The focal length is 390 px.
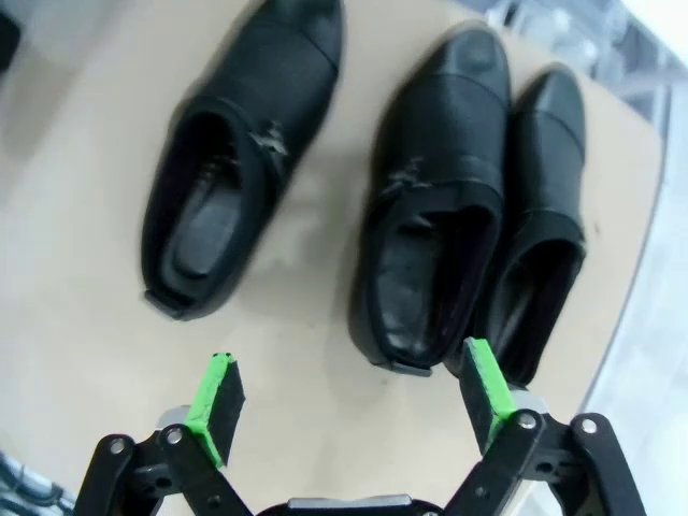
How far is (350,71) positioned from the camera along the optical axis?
0.284m

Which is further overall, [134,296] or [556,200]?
[134,296]

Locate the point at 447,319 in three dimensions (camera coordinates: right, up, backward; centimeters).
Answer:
(6.3, -3.2, -23.7)

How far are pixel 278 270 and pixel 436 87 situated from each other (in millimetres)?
181

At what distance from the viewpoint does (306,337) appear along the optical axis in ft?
1.026

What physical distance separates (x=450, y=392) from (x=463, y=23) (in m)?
0.330

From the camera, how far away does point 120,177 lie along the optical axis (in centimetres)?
27.8

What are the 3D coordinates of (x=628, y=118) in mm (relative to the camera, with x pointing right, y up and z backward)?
(296, 156, -312)

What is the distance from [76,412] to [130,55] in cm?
33.5

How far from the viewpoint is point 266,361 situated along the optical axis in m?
0.313

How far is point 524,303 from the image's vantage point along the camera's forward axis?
10.46 inches

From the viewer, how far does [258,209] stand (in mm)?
219

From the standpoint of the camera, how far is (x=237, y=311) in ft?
0.997

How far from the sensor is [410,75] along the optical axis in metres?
0.287

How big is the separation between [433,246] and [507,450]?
0.216 meters

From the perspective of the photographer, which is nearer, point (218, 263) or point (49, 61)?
point (218, 263)

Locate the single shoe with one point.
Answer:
[238,160]
